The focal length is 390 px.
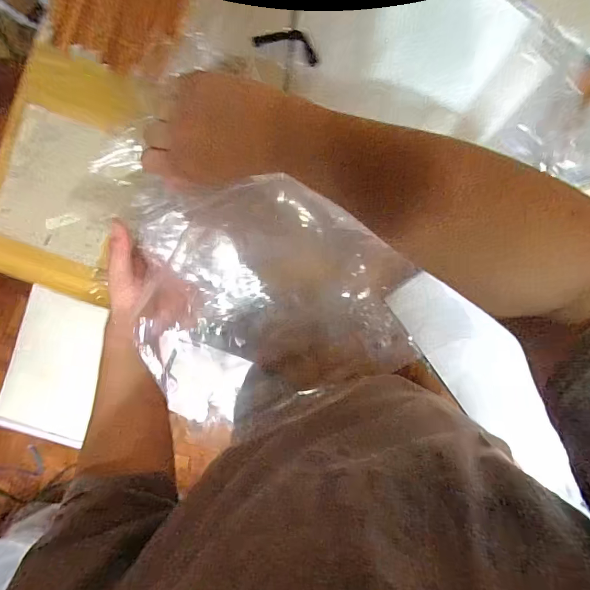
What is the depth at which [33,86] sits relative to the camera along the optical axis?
0.442m

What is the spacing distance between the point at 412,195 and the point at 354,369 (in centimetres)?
26.8

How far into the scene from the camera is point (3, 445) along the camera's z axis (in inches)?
51.44

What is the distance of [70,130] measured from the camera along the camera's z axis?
0.453 meters

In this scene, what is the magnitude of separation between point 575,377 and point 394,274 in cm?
30.4

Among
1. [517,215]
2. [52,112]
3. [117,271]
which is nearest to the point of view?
[517,215]

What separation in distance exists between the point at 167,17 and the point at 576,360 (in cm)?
51.7

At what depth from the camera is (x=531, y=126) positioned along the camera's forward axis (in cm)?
42.7

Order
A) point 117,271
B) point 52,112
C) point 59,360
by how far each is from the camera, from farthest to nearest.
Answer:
1. point 59,360
2. point 52,112
3. point 117,271

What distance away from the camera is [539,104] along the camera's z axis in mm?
424

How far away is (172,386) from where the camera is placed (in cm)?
43.7

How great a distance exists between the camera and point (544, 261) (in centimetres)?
20.4

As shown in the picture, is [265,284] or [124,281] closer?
[124,281]

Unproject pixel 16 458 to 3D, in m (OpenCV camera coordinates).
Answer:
(-0.936, 0.551, 1.313)

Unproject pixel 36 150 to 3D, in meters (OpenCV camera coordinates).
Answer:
(-0.298, -0.167, 0.451)

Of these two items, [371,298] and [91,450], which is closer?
[91,450]

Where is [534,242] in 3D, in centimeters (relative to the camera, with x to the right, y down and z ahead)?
(12.8, -2.8, 20.9)

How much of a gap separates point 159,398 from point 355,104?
380 mm

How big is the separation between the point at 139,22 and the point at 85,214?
0.229 m

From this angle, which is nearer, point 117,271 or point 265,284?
point 117,271

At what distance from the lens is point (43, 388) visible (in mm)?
1006

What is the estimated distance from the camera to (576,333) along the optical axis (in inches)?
7.31

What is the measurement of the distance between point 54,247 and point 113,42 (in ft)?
0.813
